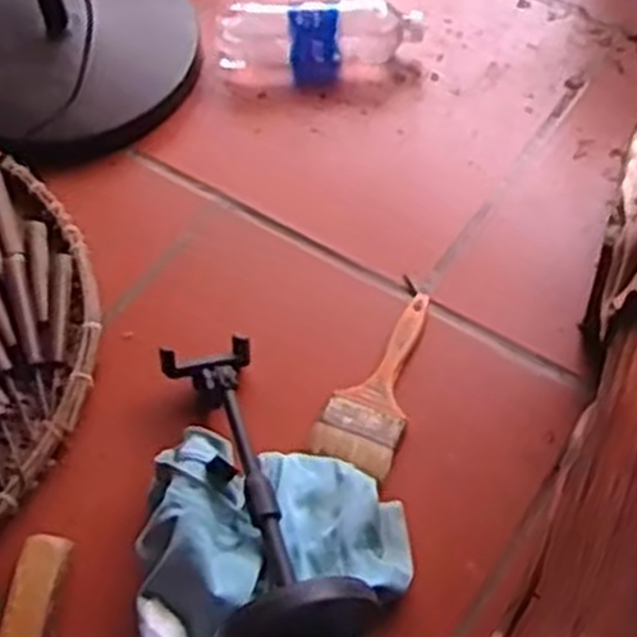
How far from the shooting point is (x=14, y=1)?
102.9 cm

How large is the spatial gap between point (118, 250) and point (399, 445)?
326 mm

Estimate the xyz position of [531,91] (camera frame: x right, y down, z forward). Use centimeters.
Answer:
(21.4, -22.8, 99.9)

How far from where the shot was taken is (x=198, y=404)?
830mm

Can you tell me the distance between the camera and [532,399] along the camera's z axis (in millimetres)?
808

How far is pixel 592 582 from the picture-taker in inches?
21.69

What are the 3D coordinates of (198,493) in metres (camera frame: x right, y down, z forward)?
(-0.086, 0.125, 0.714)

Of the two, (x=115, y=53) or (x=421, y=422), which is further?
(x=115, y=53)

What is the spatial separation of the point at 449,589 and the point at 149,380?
30.5 centimetres

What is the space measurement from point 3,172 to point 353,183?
331 millimetres

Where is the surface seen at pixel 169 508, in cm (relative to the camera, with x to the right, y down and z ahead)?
(-10.6, 13.5, 70.7)

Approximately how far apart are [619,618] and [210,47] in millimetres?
745

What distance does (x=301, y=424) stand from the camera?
31.89 inches

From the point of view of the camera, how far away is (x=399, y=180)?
95.0 cm

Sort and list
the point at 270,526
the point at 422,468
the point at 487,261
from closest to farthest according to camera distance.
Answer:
the point at 270,526
the point at 422,468
the point at 487,261

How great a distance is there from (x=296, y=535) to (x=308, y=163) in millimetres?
403

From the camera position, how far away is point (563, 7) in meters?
1.060

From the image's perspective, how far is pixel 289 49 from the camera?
40.05 inches

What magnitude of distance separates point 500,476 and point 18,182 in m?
0.526

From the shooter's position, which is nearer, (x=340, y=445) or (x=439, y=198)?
(x=340, y=445)

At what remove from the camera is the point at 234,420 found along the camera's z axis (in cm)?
77.5

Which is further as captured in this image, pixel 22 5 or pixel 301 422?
pixel 22 5

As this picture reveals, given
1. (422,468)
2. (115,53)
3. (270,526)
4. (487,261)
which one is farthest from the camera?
(115,53)
